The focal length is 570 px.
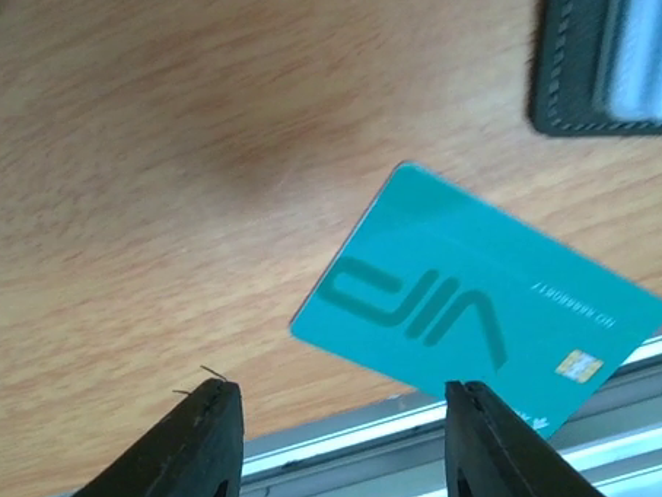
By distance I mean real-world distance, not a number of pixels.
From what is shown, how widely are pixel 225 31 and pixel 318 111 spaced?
0.078 feet

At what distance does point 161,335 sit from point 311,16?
8.5 centimetres

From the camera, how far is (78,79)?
0.358 ft

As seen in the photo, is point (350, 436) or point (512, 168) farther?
point (350, 436)

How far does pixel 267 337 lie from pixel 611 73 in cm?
9.7

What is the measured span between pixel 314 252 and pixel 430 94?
45 mm

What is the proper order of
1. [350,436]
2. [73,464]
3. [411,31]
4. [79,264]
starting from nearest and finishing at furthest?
1. [411,31]
2. [79,264]
3. [73,464]
4. [350,436]

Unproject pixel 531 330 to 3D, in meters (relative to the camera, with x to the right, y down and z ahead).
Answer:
(0.051, 0.021, 0.147)

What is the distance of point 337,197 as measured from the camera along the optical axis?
0.411 feet

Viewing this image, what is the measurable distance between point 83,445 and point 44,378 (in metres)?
0.026

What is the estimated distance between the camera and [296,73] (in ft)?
0.363

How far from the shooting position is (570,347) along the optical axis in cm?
15.1

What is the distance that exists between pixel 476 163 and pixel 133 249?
7.9cm

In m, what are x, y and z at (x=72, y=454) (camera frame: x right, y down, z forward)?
(-0.072, 0.057, 0.164)

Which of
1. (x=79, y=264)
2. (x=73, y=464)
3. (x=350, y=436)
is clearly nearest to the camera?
(x=79, y=264)

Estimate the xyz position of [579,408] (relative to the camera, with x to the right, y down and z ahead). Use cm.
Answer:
(7.7, 4.9, 17.8)

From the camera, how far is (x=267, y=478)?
198mm

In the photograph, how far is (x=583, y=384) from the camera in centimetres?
15.8

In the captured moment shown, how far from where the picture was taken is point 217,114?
0.375 feet

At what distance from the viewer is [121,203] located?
0.124 meters

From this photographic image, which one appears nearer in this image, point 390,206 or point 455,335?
point 390,206

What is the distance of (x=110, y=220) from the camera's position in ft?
0.413

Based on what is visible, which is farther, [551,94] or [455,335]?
[455,335]
